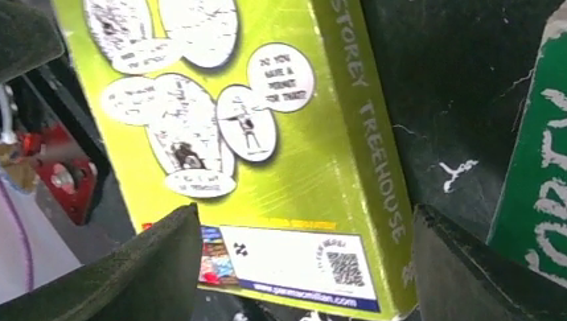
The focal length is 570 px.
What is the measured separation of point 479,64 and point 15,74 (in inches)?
5.29

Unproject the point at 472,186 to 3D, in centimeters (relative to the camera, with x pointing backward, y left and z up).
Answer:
(-17.1, -5.7, -0.8)

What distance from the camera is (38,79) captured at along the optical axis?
1.139 feet

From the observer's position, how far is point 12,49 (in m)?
0.17

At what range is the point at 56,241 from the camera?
424mm

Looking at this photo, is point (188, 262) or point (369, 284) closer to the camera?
point (188, 262)

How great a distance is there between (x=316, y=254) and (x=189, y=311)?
0.07 metres

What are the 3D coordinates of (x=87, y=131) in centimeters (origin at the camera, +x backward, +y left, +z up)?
(-33.7, 11.3, 1.7)

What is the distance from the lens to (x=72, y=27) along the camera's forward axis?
0.24 meters

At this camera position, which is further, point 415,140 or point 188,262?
point 415,140

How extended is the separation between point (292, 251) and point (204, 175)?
0.152 ft

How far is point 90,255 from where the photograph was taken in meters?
0.39

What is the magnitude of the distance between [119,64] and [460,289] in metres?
0.17

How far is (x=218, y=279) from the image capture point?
24.1 centimetres

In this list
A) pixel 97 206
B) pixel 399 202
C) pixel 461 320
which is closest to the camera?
pixel 461 320

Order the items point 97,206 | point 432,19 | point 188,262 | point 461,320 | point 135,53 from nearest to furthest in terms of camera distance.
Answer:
point 461,320 → point 188,262 → point 432,19 → point 135,53 → point 97,206

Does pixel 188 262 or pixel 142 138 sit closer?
pixel 188 262

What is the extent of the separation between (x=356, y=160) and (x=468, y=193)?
0.04m

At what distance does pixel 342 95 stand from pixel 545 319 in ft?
0.33

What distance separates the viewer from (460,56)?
0.516ft

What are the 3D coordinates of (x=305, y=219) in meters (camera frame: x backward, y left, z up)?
(-0.191, -0.008, -0.020)

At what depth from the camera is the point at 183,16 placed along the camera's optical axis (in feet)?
0.63

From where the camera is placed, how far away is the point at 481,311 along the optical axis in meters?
0.09
